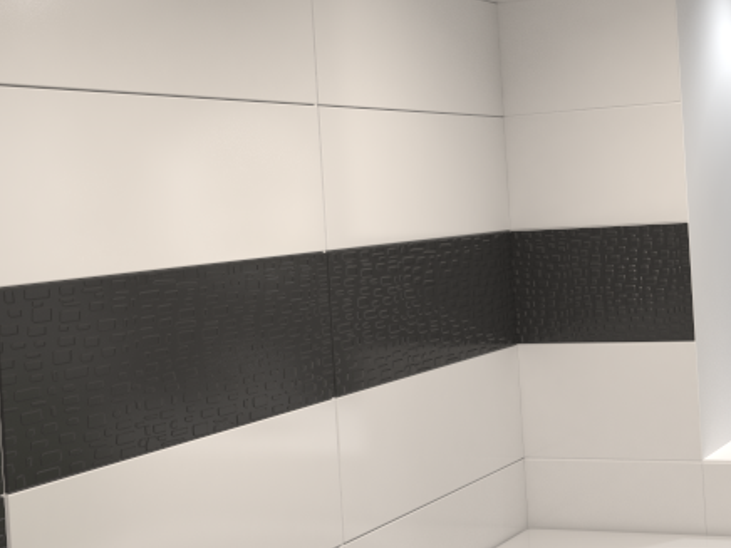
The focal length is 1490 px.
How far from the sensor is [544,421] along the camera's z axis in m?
3.63

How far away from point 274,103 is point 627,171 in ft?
3.60

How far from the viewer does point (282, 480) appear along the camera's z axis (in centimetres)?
269

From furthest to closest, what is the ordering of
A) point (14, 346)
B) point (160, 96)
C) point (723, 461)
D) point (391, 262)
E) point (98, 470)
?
point (723, 461)
point (391, 262)
point (160, 96)
point (98, 470)
point (14, 346)

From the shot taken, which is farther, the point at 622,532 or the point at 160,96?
the point at 622,532

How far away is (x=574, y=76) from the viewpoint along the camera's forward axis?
11.6ft

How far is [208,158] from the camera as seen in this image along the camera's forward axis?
252cm

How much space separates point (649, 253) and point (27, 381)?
69.7 inches

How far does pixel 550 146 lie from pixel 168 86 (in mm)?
1375

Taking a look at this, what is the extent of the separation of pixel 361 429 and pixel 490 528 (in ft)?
2.18

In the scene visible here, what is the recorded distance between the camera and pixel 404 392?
10.2ft

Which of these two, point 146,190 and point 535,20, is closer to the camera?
point 146,190

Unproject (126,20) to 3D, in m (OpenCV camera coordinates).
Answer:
(-0.37, -0.40, 2.33)

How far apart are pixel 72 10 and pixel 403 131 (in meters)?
1.06

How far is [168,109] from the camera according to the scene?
242 cm

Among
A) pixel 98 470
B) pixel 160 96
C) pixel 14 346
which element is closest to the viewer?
pixel 14 346

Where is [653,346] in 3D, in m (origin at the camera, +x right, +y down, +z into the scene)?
(0.68, 0.17, 3.48)

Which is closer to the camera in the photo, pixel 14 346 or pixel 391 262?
pixel 14 346

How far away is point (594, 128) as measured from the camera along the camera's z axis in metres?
3.51

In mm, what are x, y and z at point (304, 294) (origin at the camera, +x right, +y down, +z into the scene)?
(-112, 36, 2775)

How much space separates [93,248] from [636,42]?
166 cm

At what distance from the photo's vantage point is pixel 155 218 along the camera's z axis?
2.38 meters

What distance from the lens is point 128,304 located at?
232 centimetres
